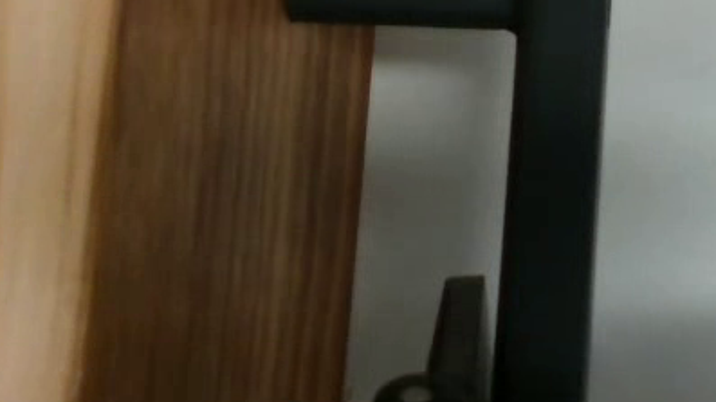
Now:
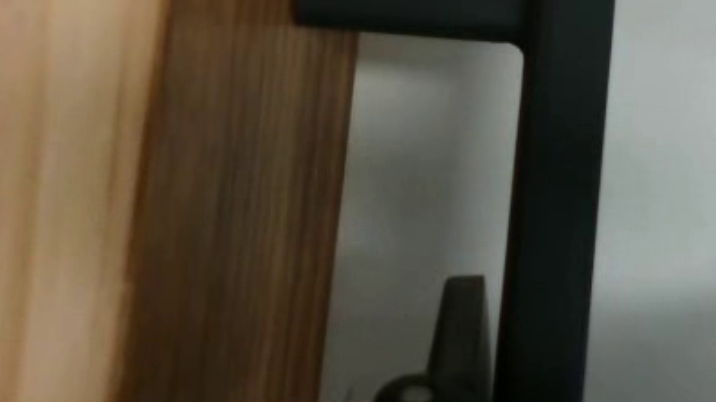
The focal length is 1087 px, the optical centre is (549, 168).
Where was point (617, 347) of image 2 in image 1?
out of view
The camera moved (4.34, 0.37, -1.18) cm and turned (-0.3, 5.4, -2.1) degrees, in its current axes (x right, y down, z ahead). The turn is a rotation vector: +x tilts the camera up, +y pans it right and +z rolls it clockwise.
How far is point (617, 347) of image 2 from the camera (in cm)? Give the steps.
In image 1: out of view, so can't triangulate
Depth ≈ 24.1 cm
